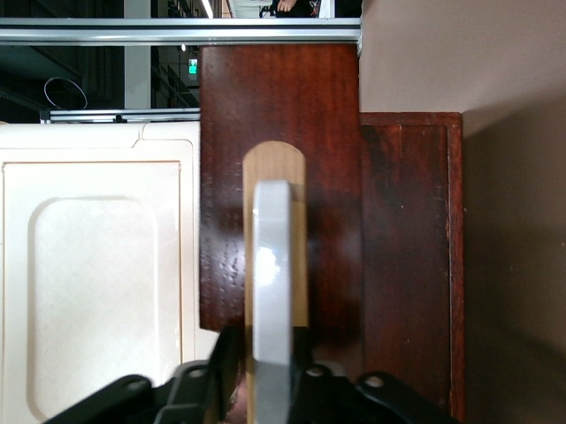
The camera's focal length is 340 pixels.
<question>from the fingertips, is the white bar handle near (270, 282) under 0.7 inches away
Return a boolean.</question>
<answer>false</answer>
